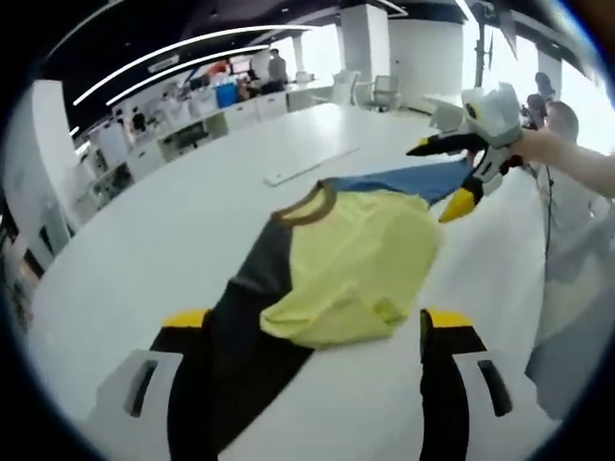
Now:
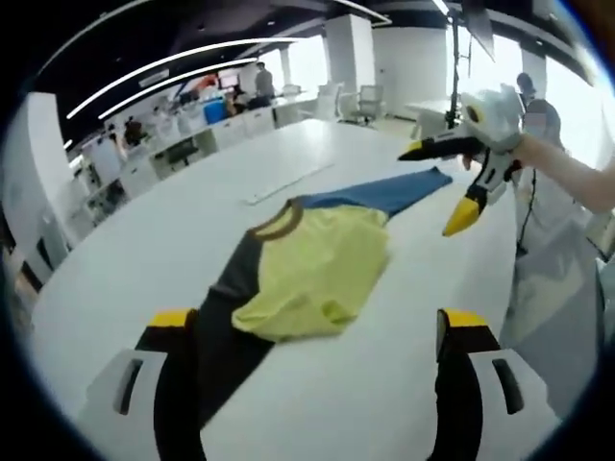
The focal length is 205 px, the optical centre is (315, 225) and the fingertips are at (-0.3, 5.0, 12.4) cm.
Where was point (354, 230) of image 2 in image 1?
[400, 216]
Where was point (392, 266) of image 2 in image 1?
[441, 259]
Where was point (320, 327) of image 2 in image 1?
[369, 331]
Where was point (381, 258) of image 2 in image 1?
[431, 250]
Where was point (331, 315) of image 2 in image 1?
[381, 315]
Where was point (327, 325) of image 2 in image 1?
[378, 327]
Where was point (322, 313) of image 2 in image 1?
[373, 313]
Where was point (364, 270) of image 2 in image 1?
[415, 262]
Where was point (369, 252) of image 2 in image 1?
[419, 241]
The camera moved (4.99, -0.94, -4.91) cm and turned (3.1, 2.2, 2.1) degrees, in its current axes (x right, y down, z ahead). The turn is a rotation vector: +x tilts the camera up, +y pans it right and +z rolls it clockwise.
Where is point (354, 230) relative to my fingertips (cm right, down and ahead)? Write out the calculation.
Same point in image 1: (400, 216)
Lens distortion: too large to triangulate
Depth by eye ≈ 36.6 cm
Right of the camera = (x - centre x) * depth / focal length = (354 - 315) * 36.6 / 205 = 7.0 cm
Down from the camera = (y - centre y) * depth / focal length = (230 - 225) * 36.6 / 205 = 0.9 cm
From the fingertips = (right, down, depth) - fingertips = (7.0, 0.9, 36.6) - (-0.3, 5.0, 12.4) = (7.3, -4.1, 24.2) cm
Between the fingers? no
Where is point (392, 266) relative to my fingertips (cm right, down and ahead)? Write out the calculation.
Same point in image 1: (441, 259)
Lens distortion: too large to triangulate
Depth by eye ≈ 31.0 cm
Right of the camera ≈ 12.5 cm
Down from the camera ≈ 6.6 cm
From the fingertips = (right, down, depth) - fingertips = (12.5, 6.6, 31.0) - (-0.3, 5.0, 12.4) = (12.8, 1.6, 18.6) cm
Between the fingers? no
